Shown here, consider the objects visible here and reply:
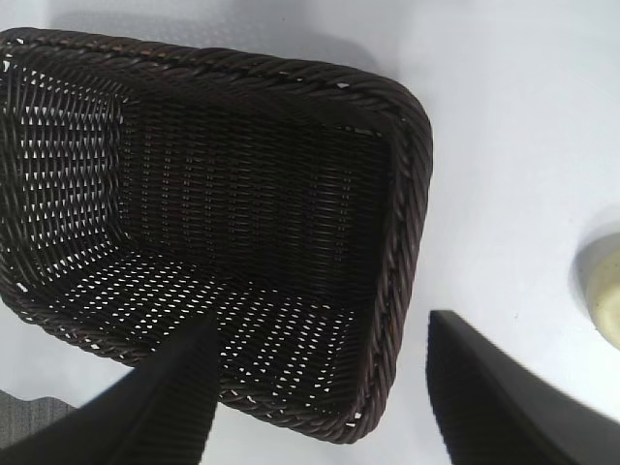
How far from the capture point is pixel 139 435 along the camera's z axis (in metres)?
0.072

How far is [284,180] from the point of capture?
0.338 m

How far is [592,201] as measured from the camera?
277mm

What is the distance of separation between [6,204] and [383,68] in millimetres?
261

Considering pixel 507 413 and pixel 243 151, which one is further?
pixel 243 151

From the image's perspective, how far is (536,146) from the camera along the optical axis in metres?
0.282

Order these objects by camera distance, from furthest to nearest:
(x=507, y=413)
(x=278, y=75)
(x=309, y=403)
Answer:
(x=309, y=403) > (x=278, y=75) > (x=507, y=413)

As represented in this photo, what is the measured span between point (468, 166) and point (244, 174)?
0.491 feet

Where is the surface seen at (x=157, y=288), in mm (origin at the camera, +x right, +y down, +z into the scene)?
(-112, 48, 358)

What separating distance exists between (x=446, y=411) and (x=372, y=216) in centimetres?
21.7

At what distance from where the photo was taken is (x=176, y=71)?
9.59 inches

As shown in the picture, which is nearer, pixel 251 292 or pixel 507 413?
pixel 507 413

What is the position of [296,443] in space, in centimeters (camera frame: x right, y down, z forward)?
(-1.2, 16.3, 36.8)

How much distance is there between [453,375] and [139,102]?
13.00 inches

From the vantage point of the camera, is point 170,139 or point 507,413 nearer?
point 507,413

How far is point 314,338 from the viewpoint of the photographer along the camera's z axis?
0.322 m

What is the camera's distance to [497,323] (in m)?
0.306

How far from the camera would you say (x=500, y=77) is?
28.4 centimetres

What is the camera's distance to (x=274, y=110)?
30.4 cm

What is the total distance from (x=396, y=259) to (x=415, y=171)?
40 millimetres

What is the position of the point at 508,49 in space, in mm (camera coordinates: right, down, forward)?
(109, -97, 281)

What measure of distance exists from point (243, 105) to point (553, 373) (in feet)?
0.817

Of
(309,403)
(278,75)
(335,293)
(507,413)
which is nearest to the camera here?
(507,413)
